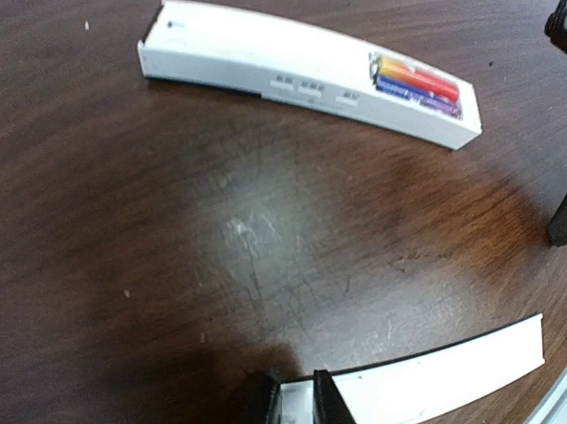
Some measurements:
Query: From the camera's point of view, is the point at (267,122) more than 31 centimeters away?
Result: no
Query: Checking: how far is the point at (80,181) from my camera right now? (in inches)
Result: 4.2 inches
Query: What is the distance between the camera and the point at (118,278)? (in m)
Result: 0.101 meters
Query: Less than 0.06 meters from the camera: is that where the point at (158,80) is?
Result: no
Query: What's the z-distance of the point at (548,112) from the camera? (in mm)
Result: 185 millimeters
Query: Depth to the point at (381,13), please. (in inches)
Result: 6.5 inches
